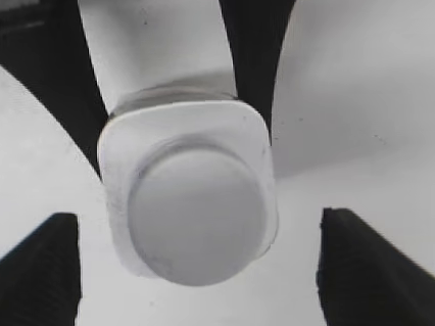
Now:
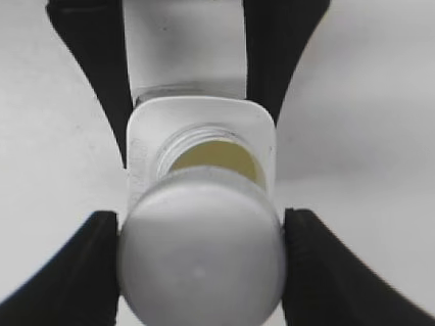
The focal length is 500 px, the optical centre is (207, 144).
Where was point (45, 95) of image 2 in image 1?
[30, 116]
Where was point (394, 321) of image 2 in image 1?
on the gripper
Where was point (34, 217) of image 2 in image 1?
hidden
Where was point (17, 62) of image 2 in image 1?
out of view
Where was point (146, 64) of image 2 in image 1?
[129, 67]
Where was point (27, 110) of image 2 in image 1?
[14, 135]
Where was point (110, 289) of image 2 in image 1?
on the gripper
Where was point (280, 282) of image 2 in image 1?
on the gripper
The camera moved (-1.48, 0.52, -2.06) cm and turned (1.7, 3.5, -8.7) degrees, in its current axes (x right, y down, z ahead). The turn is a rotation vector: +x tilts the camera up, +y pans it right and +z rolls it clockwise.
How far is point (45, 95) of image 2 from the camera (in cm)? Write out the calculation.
Same point in image 1: (30, 116)
Lens distortion: small
Corrected for the turn = (30, 116) rotated by (-1.7, -3.5, 8.7) degrees = (1, 101)
Disparity in x = 1 - 45 = -44 px
Pixels from centre = 1 - 207 = -206 px
Depth = (focal length * move right - pixels from centre * move ahead) / disparity = (500 * (-1.48) - (-206) * (-2.06)) / (-44) = (-740 - 424.36) / (-44) = -1164.36 / (-44) = 26.5 cm
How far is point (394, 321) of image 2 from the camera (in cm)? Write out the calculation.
Same point in image 1: it moves with the camera, so can't triangulate
Estimated depth: about 7.4 cm
